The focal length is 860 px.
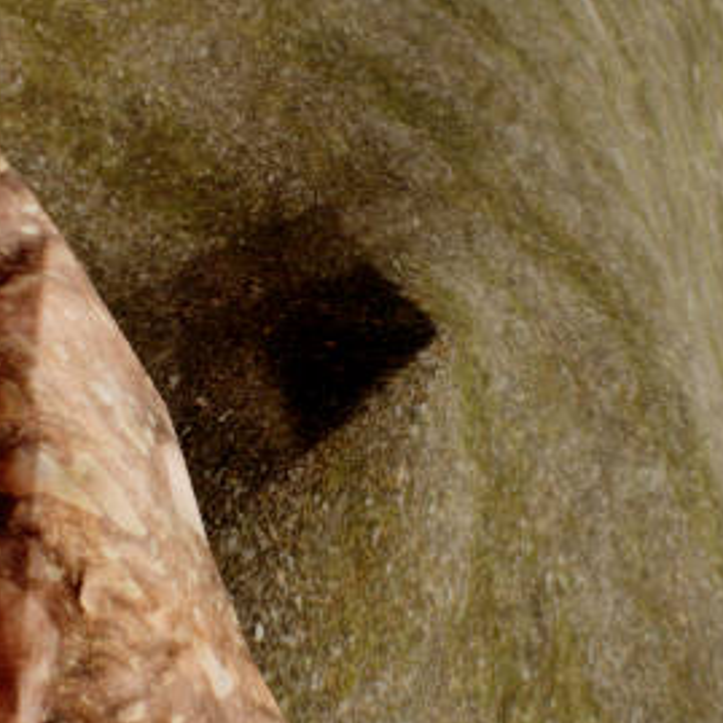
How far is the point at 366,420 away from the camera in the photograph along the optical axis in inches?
255

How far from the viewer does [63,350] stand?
494 cm

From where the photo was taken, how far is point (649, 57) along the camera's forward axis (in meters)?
20.1

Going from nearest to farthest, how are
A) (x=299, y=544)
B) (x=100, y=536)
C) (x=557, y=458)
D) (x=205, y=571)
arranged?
(x=100, y=536) < (x=205, y=571) < (x=299, y=544) < (x=557, y=458)

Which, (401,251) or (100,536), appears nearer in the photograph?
(100,536)

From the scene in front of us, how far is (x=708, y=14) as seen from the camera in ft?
85.7

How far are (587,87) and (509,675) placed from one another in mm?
10216

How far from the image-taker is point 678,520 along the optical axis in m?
9.70

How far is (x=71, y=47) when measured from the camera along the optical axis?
26.8 ft

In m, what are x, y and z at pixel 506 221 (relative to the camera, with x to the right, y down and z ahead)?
(1.58, -1.59, 9.96)

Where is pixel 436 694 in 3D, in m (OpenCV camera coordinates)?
(0.53, 2.51, 6.69)

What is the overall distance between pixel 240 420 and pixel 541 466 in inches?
130

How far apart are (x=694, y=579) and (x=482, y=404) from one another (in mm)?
3545

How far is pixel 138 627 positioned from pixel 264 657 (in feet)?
5.03

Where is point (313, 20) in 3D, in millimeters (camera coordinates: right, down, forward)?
(-654, -4296, 10697)

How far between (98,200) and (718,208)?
1976 centimetres

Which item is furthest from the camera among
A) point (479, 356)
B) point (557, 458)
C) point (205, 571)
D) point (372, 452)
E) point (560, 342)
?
point (560, 342)

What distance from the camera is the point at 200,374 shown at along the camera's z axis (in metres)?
6.51

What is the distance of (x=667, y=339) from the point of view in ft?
35.5

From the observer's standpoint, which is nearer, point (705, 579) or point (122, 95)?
point (122, 95)

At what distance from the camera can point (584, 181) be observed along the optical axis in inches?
463

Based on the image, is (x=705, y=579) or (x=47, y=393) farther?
(x=705, y=579)

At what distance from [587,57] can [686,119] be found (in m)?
8.16
